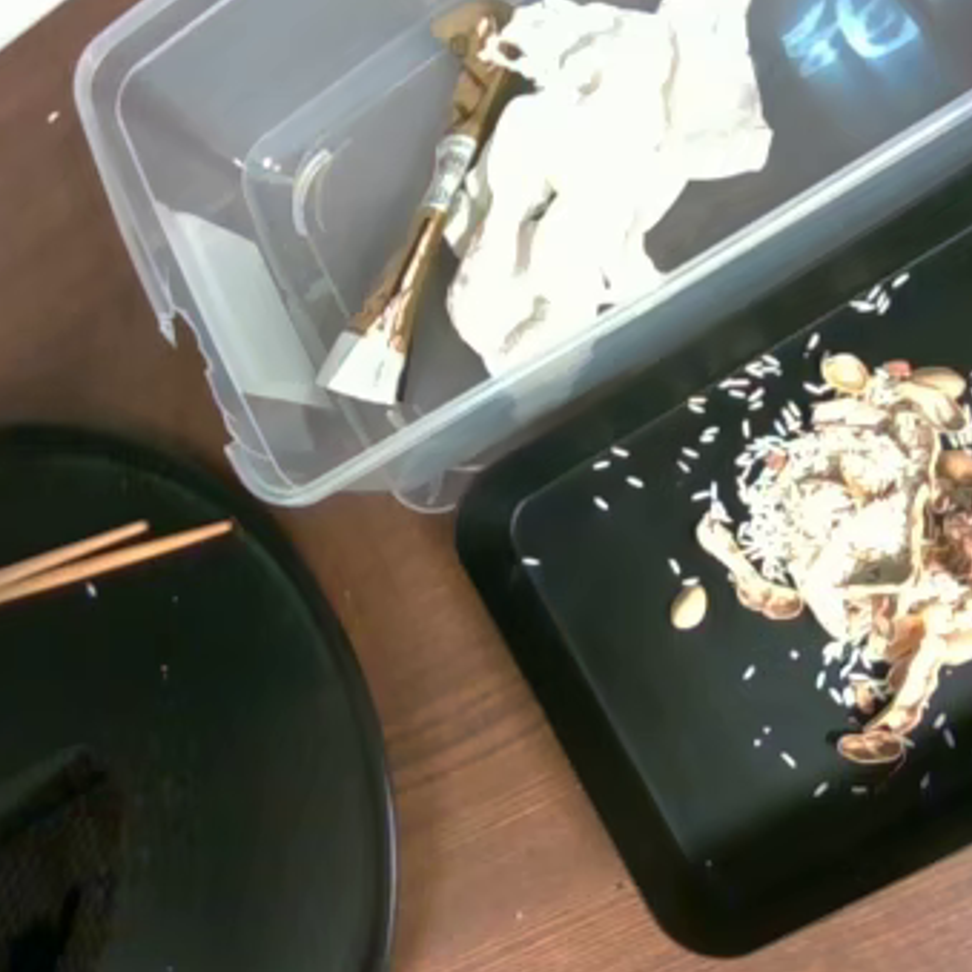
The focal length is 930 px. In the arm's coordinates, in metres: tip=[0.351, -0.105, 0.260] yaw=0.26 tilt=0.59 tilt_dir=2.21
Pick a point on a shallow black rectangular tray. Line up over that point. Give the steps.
Shallow black rectangular tray: at (761, 830)
Going straight down, the gripper lands at: (729, 634)
Gap right in the picture ≈ 0.010 m
Gap up in the picture ≈ -0.071 m
Picture right, in the arm's axes = (cos(yaw), sin(yaw)) = (cos(0.26), sin(0.26)) = (0.966, 0.257)
Picture up, in the arm's axes = (-sin(yaw), cos(yaw)) = (-0.257, 0.966)
Move = gap right × picture right + gap up × picture up = 0.010 × (0.966, 0.257) + (-0.071) × (-0.257, 0.966) = (0.028, -0.066) m
Goal = tip + move = (0.351, -0.105) + (0.028, -0.066) = (0.379, -0.171) m
Distance to move = √(0.028² + (-0.066)²) = 0.072 m
Lined up before moving (within 0.02 m)? 0.072 ≥ 0.02, so no
